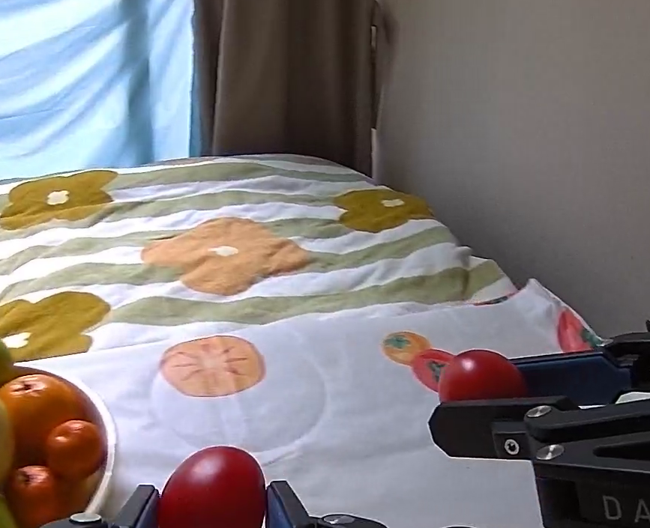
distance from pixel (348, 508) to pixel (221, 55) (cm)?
approx 138.2 centimeters
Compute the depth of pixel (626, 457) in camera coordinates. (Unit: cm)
The camera is 10.5 centimeters from pixel (626, 457).
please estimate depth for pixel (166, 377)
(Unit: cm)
Approximately 41.7 centimeters.
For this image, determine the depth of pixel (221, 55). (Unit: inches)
57.5 inches from the camera.
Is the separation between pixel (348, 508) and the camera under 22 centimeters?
no
